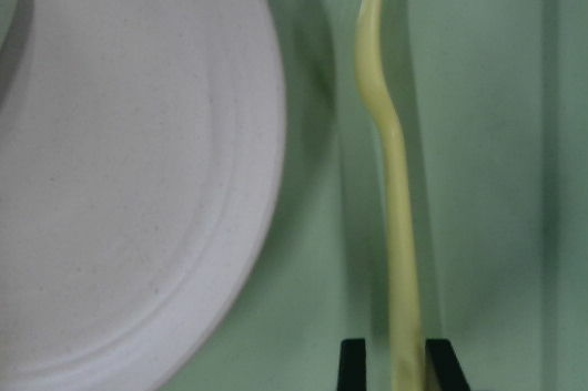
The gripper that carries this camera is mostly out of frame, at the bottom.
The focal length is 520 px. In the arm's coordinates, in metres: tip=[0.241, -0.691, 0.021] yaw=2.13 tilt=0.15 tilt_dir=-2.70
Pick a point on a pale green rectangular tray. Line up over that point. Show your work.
Pale green rectangular tray: pixel (492, 37)
Going straight down, the gripper lands at: (395, 372)
Error right in the image: about 0.037 m
Error up in the image: about 0.109 m
Image right, in the arm's axes = (cos(yaw), sin(yaw)) = (cos(2.13), sin(2.13)) = (-0.531, 0.848)
Image up, in the arm's axes = (-sin(yaw), cos(yaw)) = (-0.848, -0.531)
Move = error right * image right + error up * image up = 0.037 * (-0.531, 0.848) + 0.109 * (-0.848, -0.531) = (-0.112, -0.027) m
New position = tip + move = (0.241, -0.691) + (-0.112, -0.027) = (0.129, -0.718) m
Distance to move = sqrt((-0.112)^2 + (-0.027)^2) = 0.115 m
Already lined up (within 0.02 m)? 0.115 >= 0.02, so no
